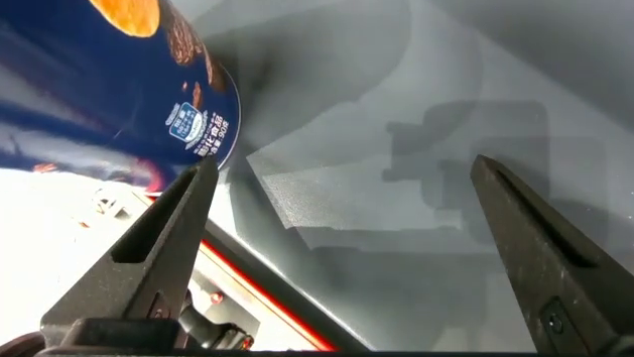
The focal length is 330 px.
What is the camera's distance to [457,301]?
0.134m

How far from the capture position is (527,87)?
14.3 cm

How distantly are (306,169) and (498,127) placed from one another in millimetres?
83

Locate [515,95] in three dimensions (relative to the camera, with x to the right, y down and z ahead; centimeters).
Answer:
(8.6, -3.6, 14.3)

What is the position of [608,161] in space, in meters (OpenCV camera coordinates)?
(0.121, -0.007, 0.137)

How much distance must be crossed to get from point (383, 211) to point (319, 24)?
89 millimetres

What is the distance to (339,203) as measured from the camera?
139mm

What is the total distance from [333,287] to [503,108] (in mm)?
106

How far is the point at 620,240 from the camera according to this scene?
0.132m

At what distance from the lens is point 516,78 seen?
0.144 meters

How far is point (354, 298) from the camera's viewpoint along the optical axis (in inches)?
5.45

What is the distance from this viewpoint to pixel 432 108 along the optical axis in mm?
143

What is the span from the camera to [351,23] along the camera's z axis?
150 mm

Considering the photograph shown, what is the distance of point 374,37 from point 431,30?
0.084 feet

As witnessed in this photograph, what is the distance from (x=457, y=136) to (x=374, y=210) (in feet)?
0.155

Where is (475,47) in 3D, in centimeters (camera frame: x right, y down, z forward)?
(7.0, -5.7, 14.6)

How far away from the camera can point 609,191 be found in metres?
0.135
